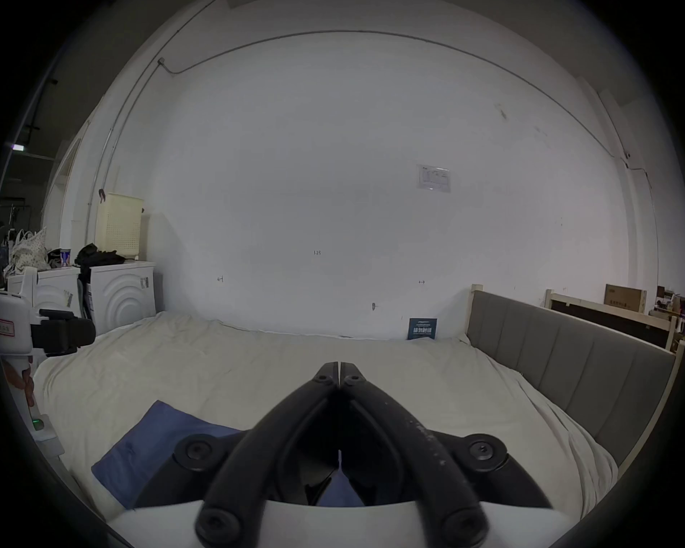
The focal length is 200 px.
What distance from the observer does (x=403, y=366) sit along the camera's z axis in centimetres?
77.7

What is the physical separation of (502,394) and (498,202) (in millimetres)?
1198

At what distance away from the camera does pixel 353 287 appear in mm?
1152

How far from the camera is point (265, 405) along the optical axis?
479 mm

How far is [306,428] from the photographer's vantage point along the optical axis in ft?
0.192

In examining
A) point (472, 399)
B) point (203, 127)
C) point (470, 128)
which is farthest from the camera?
point (203, 127)

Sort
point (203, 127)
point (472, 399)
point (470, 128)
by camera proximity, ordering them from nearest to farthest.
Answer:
point (472, 399) → point (470, 128) → point (203, 127)

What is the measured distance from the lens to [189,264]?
119.3 cm

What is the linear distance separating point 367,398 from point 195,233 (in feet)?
5.092

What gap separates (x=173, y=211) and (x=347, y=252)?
1373mm

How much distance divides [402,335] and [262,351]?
78.9 centimetres

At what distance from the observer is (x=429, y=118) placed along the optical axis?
1.055 metres

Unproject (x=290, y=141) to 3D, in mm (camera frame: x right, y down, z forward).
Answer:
(-333, -846, 1108)

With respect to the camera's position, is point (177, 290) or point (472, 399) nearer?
point (472, 399)

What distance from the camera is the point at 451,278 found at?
3.686ft

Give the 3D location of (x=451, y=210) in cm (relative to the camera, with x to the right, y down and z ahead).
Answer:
(66.3, -38.7, 109.8)

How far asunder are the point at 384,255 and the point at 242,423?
1015 mm

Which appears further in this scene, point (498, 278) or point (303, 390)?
point (498, 278)

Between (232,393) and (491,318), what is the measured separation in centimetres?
112.3

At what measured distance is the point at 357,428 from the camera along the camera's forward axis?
0.226 feet

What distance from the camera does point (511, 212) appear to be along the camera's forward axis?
3.513 feet

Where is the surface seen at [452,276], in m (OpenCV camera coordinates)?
(0.662, 0.015, 1.123)
